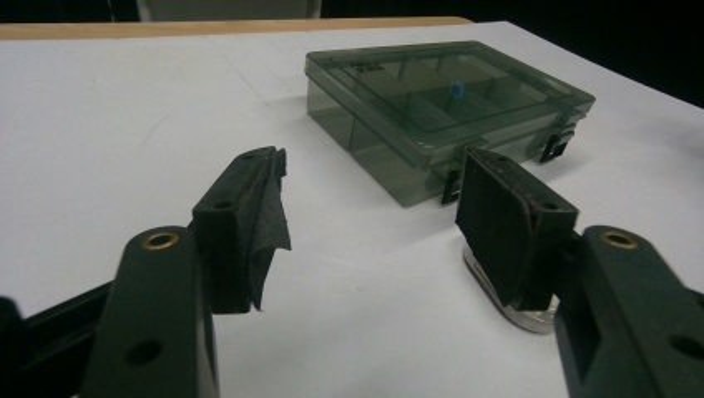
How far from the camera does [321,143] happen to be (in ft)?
0.865

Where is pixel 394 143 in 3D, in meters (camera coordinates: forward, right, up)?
(0.210, 0.024, 0.033)

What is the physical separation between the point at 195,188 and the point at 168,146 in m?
0.046

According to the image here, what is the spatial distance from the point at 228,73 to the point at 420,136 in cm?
20.7

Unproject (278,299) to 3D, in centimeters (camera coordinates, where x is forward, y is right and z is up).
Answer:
(16.4, -3.4, -4.5)

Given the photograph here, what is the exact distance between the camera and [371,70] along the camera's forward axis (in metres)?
0.265

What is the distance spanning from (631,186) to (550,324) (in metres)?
0.201

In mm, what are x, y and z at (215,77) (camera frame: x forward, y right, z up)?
(312, -119, 107)

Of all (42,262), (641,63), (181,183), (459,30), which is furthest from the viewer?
(641,63)

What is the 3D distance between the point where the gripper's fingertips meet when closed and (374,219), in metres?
0.108

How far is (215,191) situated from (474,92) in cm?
26.6

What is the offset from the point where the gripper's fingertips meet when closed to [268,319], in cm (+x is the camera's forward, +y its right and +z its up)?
(4.8, -4.1, -5.7)

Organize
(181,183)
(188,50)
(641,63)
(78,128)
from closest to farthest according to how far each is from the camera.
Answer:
(181,183) < (78,128) < (188,50) < (641,63)

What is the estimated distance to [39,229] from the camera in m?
0.169

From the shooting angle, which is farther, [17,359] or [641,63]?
[641,63]

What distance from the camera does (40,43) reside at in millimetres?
304

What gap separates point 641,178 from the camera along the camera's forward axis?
12.15 inches

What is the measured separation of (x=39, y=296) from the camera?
0.146 meters

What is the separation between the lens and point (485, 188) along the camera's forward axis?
0.096 meters

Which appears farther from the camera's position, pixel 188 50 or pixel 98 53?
pixel 188 50

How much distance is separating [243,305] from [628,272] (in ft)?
0.252

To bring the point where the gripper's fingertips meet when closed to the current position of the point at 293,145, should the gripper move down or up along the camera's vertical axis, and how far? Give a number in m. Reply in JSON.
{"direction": "up", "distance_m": 0.034}

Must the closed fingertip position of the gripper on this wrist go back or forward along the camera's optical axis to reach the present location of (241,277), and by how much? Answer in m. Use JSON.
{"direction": "back", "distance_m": 0.028}

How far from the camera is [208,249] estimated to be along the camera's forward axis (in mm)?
77

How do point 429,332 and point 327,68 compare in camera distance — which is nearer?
point 429,332

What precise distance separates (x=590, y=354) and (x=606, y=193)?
0.873 ft

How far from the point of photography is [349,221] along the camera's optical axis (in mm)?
208
